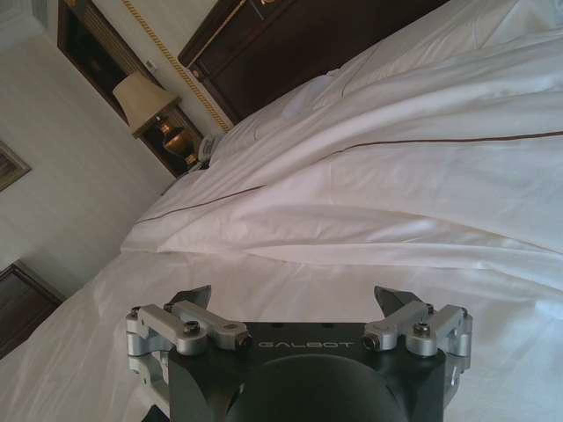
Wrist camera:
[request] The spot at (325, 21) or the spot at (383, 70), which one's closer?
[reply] The spot at (383, 70)
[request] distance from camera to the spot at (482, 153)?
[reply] 37.0 cm
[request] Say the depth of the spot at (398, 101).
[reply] 52.1 cm
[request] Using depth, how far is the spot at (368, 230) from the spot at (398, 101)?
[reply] 22.9 cm
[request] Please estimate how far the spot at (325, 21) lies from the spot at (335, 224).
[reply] 118.3 cm
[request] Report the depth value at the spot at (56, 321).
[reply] 127.3 cm
